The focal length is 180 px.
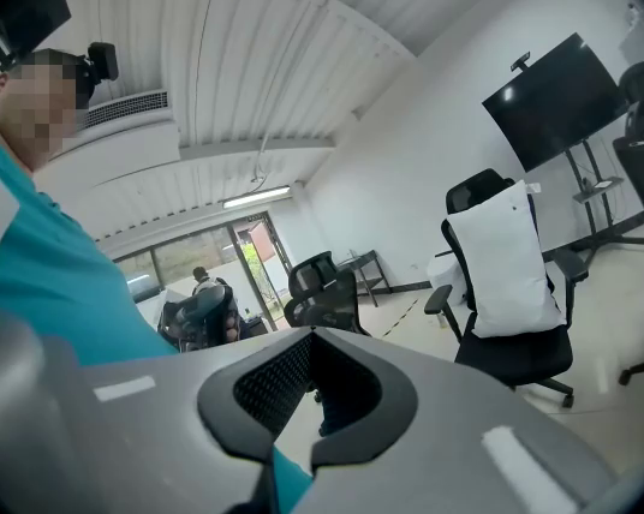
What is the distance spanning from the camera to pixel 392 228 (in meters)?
2.565

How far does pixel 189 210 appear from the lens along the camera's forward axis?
2771 mm

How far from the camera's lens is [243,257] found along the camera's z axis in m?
3.506

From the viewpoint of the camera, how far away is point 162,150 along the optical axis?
113.3 centimetres

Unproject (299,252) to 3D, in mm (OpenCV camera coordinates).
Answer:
(-468, -87, 3807)

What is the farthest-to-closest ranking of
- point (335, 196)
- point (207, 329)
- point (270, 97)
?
point (335, 196)
point (270, 97)
point (207, 329)

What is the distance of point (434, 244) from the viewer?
2.149 metres

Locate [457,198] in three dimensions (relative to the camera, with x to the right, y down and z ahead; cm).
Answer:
(71.7, -29.9, 81.2)

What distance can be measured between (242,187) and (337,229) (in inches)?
76.89

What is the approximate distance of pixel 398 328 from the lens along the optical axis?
1.940m

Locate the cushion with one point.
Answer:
(511, 261)

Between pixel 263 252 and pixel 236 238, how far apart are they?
0.658 meters

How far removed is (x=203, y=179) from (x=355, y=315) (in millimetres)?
2698

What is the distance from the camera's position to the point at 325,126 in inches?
92.18

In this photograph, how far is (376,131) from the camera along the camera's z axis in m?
2.124

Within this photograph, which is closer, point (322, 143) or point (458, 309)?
point (458, 309)

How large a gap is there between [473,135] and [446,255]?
53.64 inches

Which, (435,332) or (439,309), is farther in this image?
(435,332)
